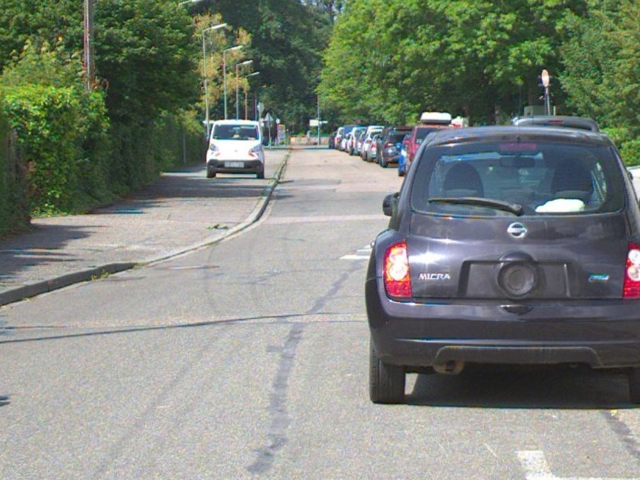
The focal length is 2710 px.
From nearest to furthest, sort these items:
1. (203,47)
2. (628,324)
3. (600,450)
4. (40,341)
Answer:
1. (600,450)
2. (628,324)
3. (40,341)
4. (203,47)

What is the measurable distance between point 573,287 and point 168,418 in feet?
7.36

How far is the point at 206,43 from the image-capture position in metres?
61.0

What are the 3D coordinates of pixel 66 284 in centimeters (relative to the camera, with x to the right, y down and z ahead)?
(-257, 44, 2766)

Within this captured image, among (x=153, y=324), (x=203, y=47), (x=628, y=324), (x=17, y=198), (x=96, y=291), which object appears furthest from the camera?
(x=203, y=47)

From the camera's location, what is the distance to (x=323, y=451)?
41.1ft

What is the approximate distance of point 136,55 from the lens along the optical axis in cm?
5867

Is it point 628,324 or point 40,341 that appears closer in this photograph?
point 628,324

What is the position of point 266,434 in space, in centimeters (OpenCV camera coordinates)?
(-26, 95, 1336)

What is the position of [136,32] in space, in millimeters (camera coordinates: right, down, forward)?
(-3934, -4410, 58184)

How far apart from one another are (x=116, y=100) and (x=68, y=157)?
20.5 feet

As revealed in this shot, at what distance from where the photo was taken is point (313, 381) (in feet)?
53.6

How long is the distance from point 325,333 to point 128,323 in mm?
2308

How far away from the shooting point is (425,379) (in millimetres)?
14837

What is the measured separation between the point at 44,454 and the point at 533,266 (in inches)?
122

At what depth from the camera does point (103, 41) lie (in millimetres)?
58414

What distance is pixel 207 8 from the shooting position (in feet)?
200

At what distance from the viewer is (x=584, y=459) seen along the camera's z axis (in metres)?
12.2

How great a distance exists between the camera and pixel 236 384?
16.2m

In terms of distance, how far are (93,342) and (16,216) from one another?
1812cm

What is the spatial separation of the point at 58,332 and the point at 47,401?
5685 millimetres

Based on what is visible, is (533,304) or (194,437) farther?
(533,304)

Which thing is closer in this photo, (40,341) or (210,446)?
(210,446)
